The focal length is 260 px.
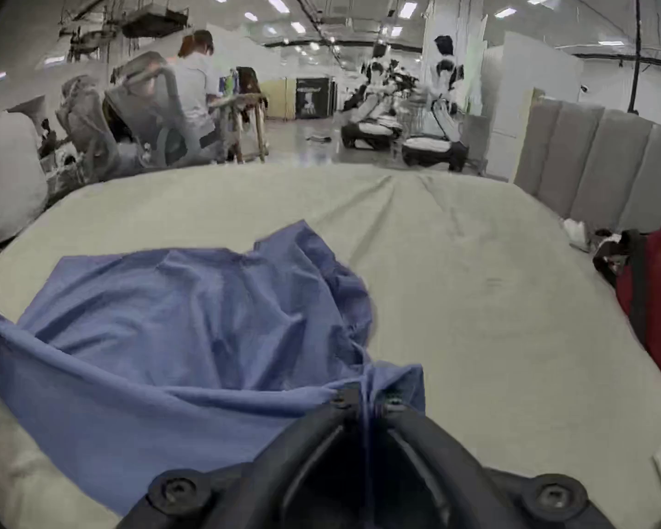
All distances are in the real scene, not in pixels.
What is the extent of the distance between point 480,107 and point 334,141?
7.259 feet

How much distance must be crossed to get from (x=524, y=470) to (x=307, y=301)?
0.824 ft

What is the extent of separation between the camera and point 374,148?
3.276m

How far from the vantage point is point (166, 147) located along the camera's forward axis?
112.3 centimetres

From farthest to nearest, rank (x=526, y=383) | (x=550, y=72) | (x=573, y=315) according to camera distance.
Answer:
(x=550, y=72) > (x=573, y=315) > (x=526, y=383)

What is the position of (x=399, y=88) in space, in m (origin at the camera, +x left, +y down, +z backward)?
(-0.779, -2.230, -2.748)

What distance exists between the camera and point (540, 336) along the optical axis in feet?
0.756

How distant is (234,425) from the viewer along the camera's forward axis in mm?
153

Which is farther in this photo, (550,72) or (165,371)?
(550,72)

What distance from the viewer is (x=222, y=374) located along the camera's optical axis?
20.1 cm

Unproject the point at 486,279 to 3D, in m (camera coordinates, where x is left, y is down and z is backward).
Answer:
(-0.216, 0.021, -0.321)

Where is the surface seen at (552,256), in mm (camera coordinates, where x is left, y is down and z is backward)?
(-411, -18, -369)

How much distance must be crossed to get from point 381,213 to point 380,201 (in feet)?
0.201

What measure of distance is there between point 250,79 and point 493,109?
2397mm

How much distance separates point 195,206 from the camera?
0.536m

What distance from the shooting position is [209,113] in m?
1.250

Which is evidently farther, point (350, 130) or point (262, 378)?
point (350, 130)

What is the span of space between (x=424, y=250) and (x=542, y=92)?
808 millimetres

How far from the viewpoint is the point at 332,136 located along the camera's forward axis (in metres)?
4.009

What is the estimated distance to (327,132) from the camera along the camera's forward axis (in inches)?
170.37

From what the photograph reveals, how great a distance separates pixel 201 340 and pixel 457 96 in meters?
3.132

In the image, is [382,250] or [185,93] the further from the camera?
[185,93]

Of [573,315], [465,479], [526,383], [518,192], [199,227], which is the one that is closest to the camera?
[465,479]
